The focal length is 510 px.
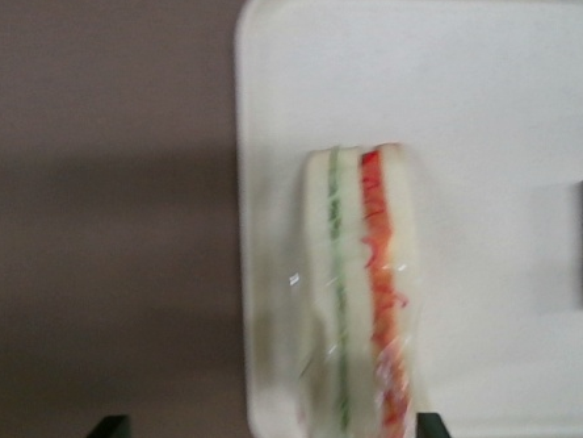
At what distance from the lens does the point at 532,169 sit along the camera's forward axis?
0.26 meters

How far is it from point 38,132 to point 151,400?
0.523ft

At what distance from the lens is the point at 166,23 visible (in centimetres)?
25.6

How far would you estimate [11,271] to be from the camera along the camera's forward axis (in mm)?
288

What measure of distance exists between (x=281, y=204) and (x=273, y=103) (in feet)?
0.17

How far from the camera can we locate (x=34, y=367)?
0.989 feet

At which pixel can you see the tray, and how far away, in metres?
(512, 70), 0.252 metres

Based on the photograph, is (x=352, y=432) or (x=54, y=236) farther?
(x=54, y=236)

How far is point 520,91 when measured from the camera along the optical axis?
0.834 ft

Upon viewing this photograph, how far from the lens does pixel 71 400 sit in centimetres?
30.6

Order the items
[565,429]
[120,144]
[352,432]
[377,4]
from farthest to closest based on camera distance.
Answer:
[565,429] → [120,144] → [377,4] → [352,432]

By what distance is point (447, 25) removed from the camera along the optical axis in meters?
0.25

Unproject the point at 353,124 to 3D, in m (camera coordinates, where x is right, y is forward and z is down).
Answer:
(0.033, 0.262, -0.049)

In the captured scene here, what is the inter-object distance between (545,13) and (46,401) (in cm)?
34.5

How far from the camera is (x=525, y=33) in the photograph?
24.8cm

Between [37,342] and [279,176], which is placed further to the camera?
[37,342]

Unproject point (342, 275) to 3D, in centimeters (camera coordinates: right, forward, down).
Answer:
(2.2, 21.3, 2.4)

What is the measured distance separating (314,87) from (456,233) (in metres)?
0.11
